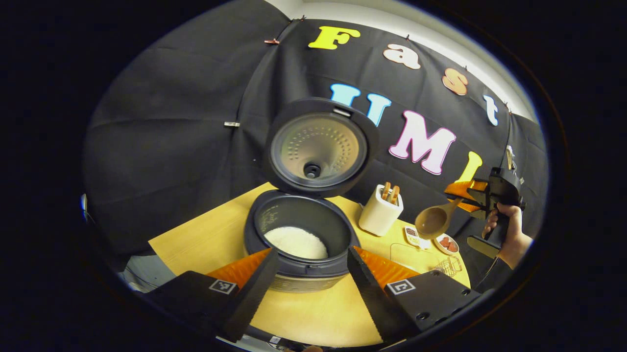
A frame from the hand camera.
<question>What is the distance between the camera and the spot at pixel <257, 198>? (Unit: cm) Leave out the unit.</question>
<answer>33.2</answer>
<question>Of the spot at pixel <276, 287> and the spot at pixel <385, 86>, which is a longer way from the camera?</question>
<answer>spot at pixel <385, 86></answer>
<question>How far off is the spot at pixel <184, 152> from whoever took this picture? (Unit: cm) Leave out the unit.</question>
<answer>58.3</answer>
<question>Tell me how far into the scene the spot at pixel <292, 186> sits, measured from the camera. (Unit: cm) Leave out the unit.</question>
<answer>37.7</answer>
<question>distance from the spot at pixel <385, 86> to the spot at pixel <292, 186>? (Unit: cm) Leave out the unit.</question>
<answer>79.0</answer>
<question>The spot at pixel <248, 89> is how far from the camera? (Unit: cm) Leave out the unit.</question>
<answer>78.2</answer>
